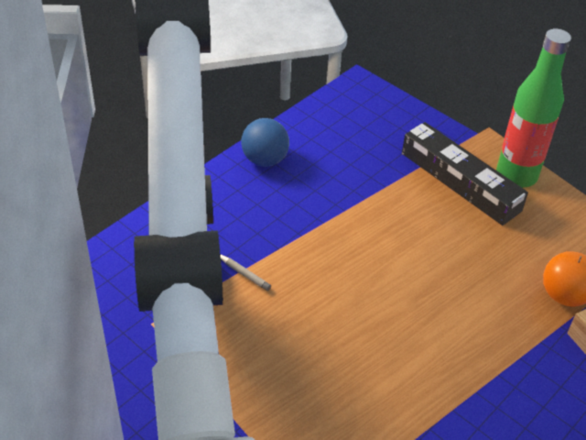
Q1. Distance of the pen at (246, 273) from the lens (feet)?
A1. 3.7

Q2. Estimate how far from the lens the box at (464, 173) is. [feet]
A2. 4.0

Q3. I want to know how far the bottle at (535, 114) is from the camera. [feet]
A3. 3.8

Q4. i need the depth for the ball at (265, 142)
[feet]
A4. 4.0

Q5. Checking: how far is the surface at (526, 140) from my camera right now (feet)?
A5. 3.9

